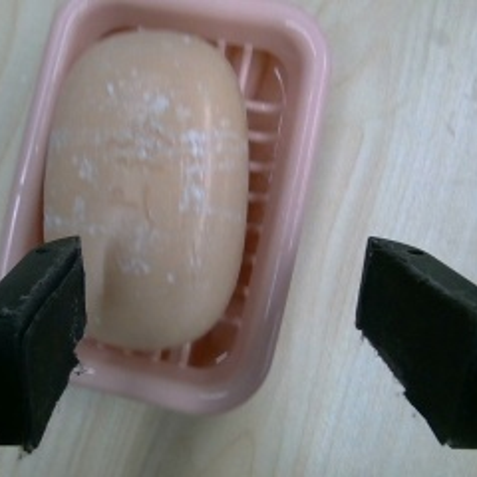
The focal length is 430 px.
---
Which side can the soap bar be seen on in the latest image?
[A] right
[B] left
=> B
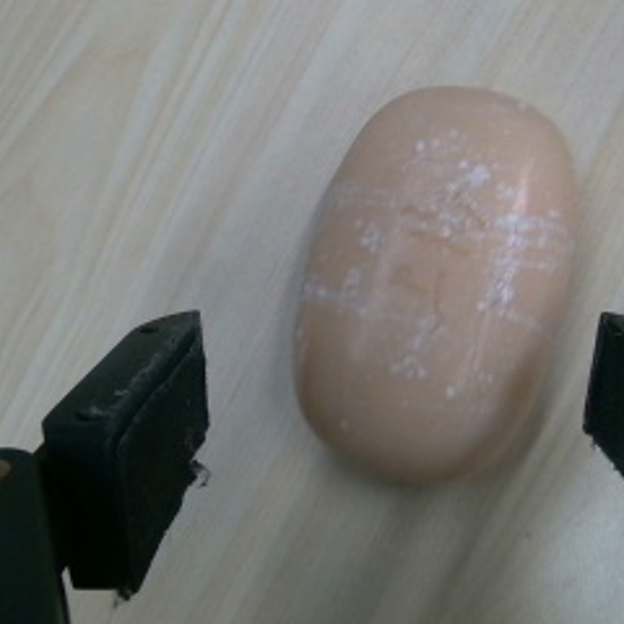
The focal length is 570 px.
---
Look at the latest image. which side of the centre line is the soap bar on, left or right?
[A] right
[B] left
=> A
